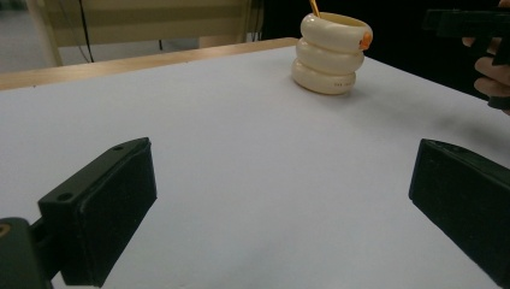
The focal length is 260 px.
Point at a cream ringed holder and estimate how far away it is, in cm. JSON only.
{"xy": [331, 53], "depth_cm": 35.8}
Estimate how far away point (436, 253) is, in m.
0.20
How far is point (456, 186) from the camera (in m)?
0.08
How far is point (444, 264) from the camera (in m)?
0.19
